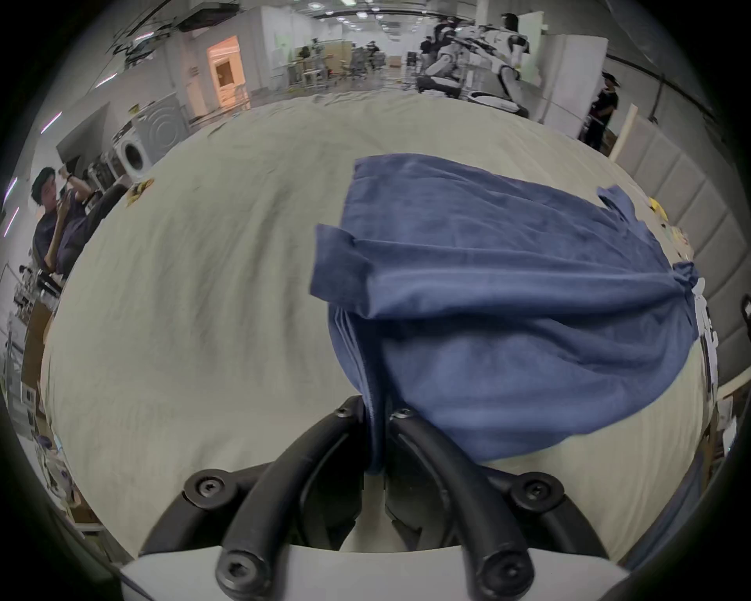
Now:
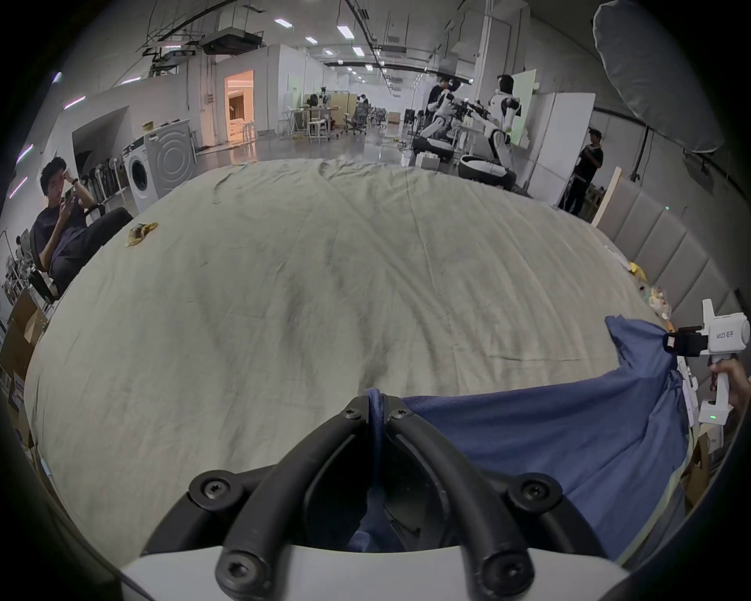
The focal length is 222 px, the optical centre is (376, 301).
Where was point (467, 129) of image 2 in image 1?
[474, 67]
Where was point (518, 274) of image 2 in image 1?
[531, 173]
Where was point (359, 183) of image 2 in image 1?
[356, 105]
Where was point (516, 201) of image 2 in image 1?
[529, 124]
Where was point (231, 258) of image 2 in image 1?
[226, 176]
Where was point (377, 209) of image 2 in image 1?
[376, 120]
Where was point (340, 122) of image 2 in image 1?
[337, 70]
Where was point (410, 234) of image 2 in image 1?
[411, 135]
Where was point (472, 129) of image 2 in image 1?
[479, 67]
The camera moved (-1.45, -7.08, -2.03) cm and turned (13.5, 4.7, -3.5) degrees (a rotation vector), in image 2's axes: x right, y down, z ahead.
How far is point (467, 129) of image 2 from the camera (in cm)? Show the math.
Same point in image 1: (474, 67)
Lens distortion: too large to triangulate
Depth ~ 273.0 cm
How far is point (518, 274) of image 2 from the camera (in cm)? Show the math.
Same point in image 1: (531, 173)
Lens distortion: too large to triangulate
Depth ~ 32.8 cm
